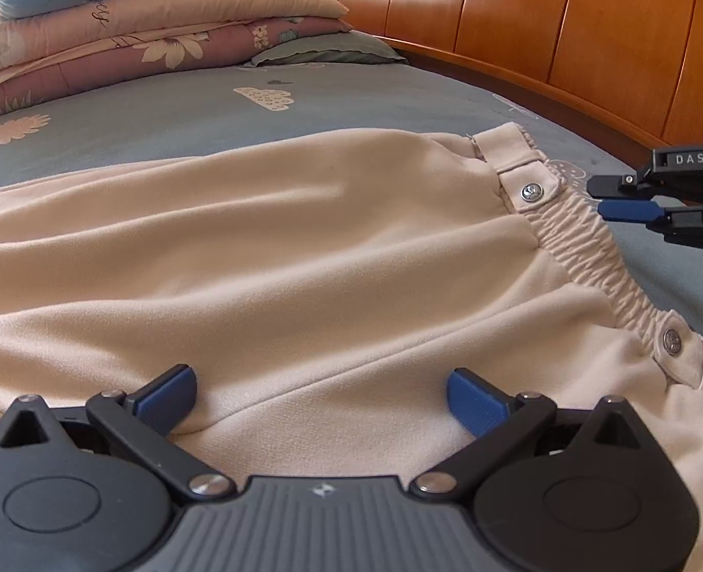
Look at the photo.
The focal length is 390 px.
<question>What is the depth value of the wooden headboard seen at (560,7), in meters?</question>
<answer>I'd say 0.527 m.</answer>
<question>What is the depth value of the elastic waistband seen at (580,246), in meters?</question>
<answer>I'd say 0.214 m.</answer>
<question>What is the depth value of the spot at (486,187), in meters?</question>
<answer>I'd say 0.255 m.</answer>
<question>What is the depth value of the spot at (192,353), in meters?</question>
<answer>I'd say 0.139 m.</answer>
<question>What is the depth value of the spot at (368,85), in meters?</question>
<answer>I'd say 0.593 m.</answer>
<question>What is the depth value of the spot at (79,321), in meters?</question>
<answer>I'd say 0.128 m.</answer>
